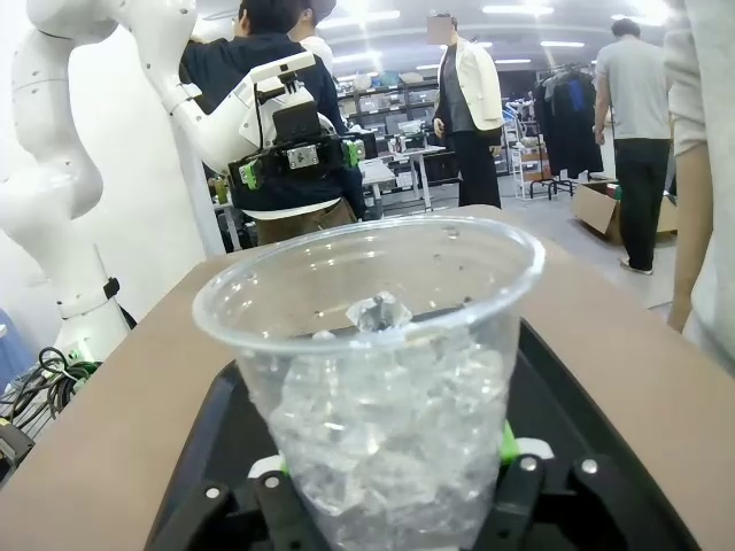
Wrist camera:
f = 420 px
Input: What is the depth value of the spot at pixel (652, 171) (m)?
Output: 1.937 metres
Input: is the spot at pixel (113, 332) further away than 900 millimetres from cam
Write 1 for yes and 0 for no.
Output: 0
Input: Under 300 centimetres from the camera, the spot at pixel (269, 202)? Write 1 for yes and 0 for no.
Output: 1
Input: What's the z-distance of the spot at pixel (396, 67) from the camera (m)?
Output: 5.333 metres
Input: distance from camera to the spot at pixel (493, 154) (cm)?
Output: 247.6 centimetres
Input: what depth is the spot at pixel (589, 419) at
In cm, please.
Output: 21.3 centimetres
